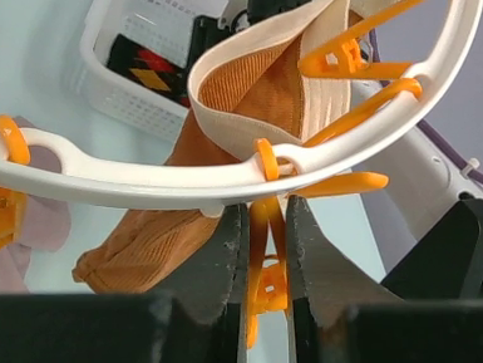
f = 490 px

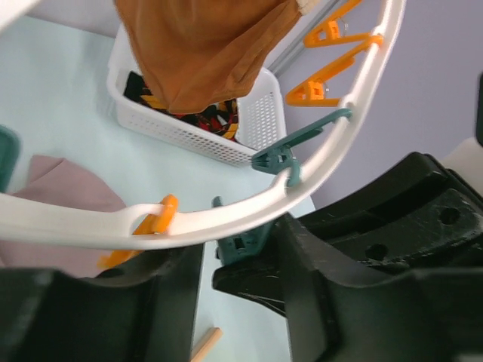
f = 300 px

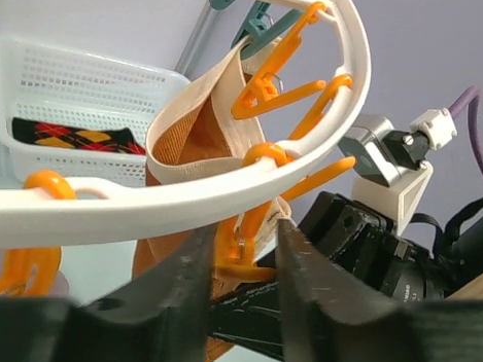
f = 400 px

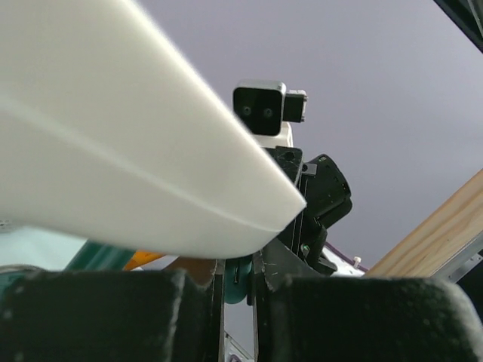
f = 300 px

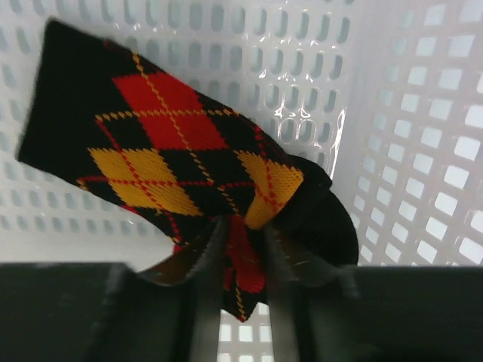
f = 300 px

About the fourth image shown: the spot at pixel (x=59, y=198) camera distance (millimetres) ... 56
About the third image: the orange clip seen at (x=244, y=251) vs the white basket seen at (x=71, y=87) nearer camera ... orange clip
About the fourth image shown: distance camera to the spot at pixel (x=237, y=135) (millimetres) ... 75
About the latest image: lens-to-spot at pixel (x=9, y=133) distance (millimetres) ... 154
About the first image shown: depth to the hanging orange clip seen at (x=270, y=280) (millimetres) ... 149
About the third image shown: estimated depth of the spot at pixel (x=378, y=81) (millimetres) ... 723
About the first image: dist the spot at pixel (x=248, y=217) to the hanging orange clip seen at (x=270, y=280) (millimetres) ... 26
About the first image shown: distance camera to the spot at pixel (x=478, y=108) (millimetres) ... 711
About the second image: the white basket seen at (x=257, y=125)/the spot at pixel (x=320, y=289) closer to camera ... spot at pixel (x=320, y=289)
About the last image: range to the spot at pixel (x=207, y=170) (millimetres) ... 156
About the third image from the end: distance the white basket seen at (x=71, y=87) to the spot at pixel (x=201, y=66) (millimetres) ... 329
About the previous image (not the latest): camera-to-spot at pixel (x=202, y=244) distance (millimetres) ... 88
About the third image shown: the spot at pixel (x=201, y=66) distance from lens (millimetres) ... 970
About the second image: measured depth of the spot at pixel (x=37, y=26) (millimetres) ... 521
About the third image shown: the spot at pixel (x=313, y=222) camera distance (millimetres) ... 277
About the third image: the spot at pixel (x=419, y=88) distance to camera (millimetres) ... 680
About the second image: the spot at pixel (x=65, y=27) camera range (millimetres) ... 552
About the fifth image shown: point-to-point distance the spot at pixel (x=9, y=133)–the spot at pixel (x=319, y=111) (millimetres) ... 166
